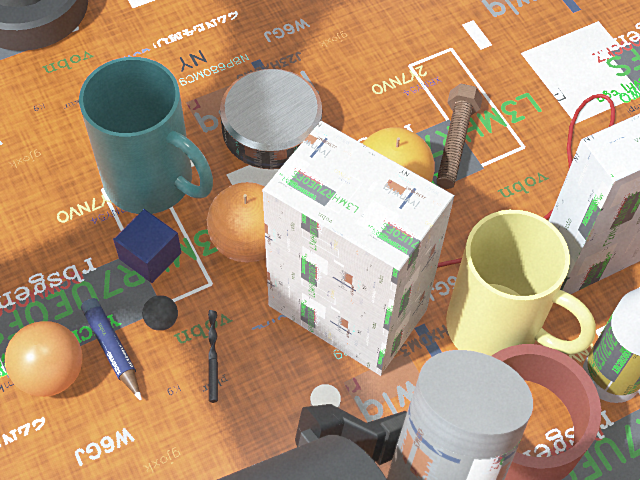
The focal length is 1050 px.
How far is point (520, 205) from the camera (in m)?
0.869
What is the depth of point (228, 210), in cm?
79.7
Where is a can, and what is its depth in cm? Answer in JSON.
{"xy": [268, 116], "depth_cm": 86.7}
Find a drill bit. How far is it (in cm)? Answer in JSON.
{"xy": [212, 359], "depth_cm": 78.8}
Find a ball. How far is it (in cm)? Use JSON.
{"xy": [43, 358], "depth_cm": 73.8}
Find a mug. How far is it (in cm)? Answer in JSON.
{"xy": [148, 154], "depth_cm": 78.8}
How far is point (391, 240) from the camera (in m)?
0.656
